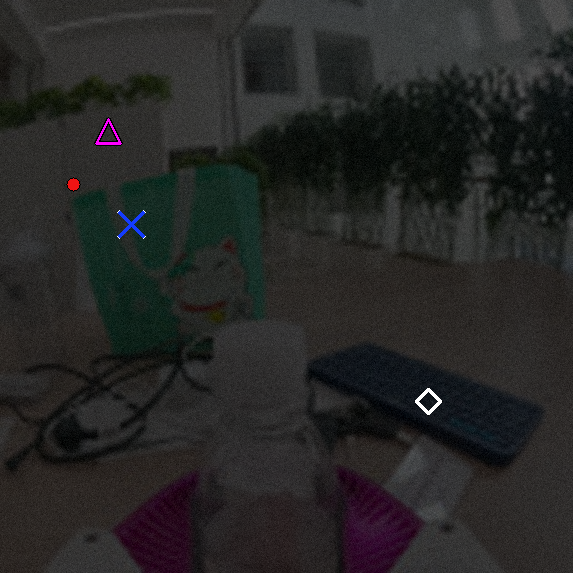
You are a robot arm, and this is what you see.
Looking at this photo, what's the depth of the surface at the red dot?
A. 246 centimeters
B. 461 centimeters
A

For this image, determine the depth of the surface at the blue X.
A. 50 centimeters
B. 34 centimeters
A

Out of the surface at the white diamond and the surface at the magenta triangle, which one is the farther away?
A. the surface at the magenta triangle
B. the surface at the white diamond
A

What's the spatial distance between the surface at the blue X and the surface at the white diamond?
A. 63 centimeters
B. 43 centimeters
B

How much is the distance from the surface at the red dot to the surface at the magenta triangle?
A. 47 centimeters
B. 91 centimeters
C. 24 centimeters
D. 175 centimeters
A

